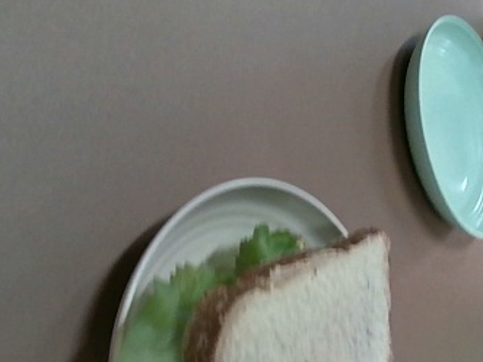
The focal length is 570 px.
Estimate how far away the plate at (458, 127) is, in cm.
51.3
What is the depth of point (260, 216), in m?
0.326
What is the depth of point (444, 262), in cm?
51.2
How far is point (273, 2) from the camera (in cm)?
37.0
